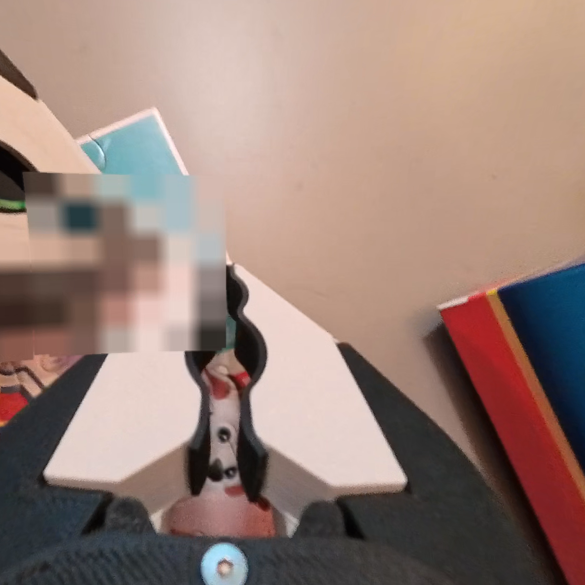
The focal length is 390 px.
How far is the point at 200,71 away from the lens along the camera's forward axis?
17.7 centimetres

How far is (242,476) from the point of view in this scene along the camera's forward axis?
8.2cm

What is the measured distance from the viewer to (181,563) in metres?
0.048

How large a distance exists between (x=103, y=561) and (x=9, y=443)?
31 millimetres

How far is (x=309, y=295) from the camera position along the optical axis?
16.8 cm

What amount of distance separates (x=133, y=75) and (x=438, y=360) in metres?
0.184

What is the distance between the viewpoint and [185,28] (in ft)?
0.587

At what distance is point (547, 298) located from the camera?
5.13 inches

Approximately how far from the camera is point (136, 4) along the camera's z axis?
0.176m

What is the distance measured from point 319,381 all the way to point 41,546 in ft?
0.188

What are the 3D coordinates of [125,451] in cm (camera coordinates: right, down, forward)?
(-3.0, 2.8, 6.4)

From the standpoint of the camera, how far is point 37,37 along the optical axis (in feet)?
0.539

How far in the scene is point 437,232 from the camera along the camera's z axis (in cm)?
18.4

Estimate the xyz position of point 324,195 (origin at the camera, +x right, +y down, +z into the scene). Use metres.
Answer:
(0.012, -0.043, 0.177)

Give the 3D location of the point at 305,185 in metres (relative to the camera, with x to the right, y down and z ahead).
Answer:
(0.003, -0.047, 0.176)
